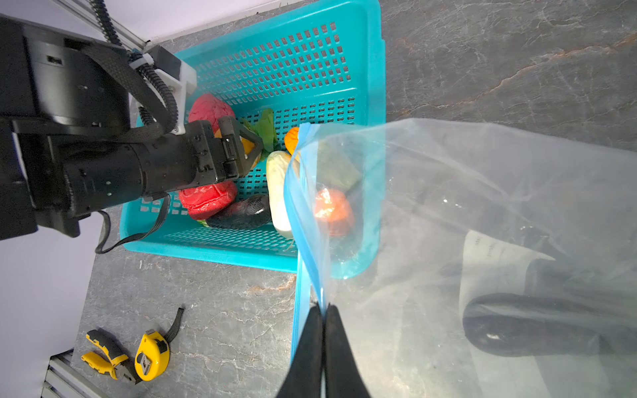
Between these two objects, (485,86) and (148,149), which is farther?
(485,86)

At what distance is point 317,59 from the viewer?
0.289 m

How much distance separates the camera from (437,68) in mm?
287

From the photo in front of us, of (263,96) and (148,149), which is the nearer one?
(148,149)

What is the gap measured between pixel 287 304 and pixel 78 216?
0.775 feet

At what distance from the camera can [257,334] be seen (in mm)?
320

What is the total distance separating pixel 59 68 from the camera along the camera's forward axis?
0.136 metres

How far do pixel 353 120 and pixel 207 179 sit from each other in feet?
0.658

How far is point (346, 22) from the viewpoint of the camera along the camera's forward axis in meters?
0.242

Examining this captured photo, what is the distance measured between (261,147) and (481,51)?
0.988 feet

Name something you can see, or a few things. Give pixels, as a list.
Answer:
- zipper (300, 214)

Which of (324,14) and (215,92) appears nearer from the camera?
(324,14)

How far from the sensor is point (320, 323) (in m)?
0.080

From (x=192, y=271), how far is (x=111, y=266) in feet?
0.794

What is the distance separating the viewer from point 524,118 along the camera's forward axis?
0.800 ft

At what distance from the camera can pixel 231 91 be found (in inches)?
14.09

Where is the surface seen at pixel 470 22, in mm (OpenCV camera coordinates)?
(187, -200, 281)

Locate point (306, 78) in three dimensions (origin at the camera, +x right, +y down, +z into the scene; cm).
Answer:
(-2.2, -15.1, 31.8)
